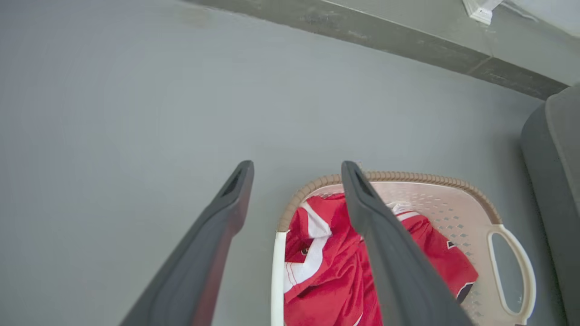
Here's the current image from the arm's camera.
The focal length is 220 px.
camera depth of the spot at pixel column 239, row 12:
466 millimeters
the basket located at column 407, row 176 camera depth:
260 millimeters
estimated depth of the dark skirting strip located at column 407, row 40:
512 millimeters
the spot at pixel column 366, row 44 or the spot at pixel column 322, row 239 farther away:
the spot at pixel column 366, row 44
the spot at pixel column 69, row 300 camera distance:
257 millimeters
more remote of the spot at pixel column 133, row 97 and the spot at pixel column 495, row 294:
the spot at pixel column 133, row 97
